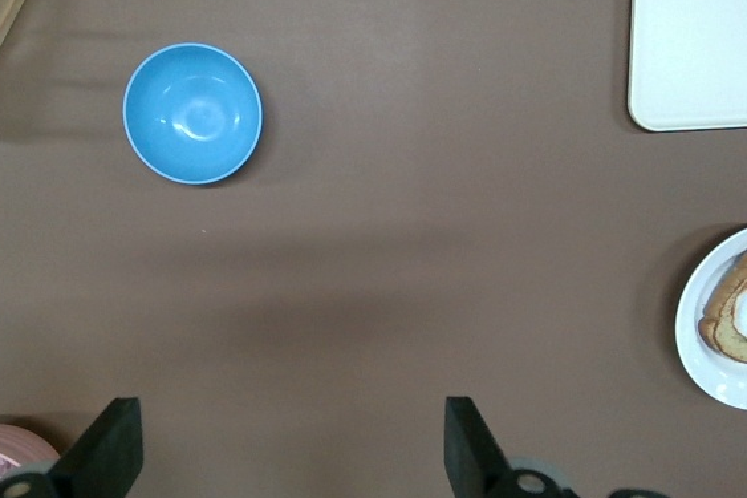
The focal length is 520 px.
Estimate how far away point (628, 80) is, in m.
0.548
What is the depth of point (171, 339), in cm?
58.2
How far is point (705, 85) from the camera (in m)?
0.550
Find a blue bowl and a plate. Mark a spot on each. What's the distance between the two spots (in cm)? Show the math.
Blue bowl: at (191, 109), depth ~ 53.1 cm
Plate: at (713, 371), depth ~ 57.9 cm
Difference in the image plane ~ 64.6 cm
Depth difference = 57.9 - 53.1 = 4.8 cm
Straight-line distance = sqrt(difference in the image plane**2 + depth difference**2) = sqrt(64.6**2 + 4.8**2) = 64.8 cm
